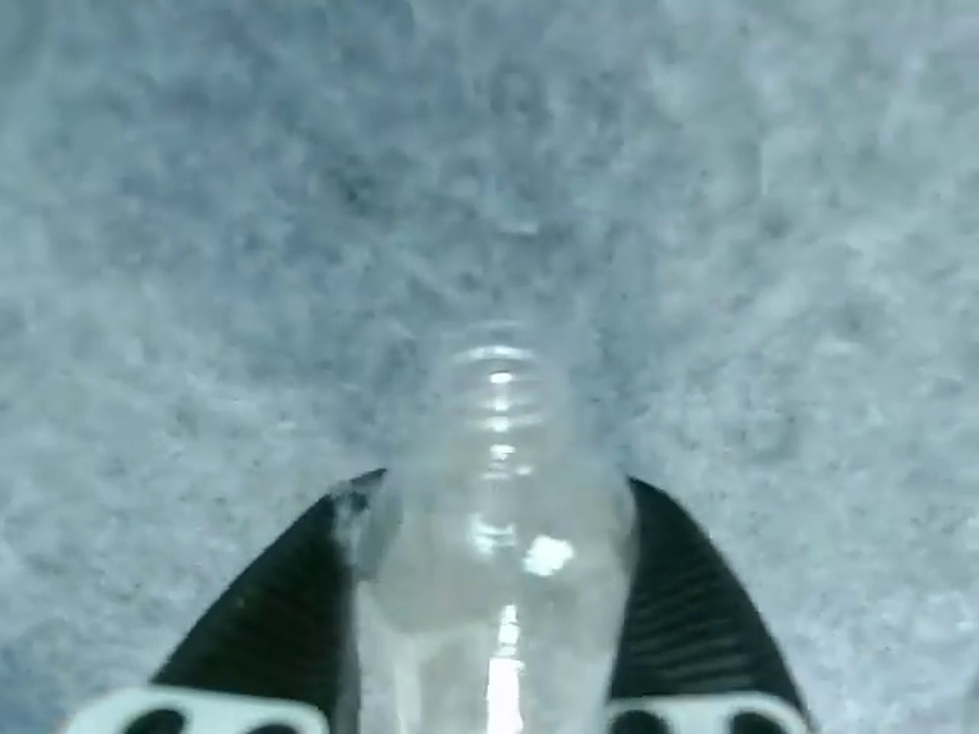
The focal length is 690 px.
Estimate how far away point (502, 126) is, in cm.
9.9
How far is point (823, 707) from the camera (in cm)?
14.7
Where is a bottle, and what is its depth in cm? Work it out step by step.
Pixel: (497, 539)
Edges: (366, 527), (632, 527)
Apparent span = 632 - 366 = 266 px
Actual span ≈ 4.2 cm
Depth = focal length · actual span / apparent span = 690 · 4.2 / 266 = 10.9 cm
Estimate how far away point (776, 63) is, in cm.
9.4
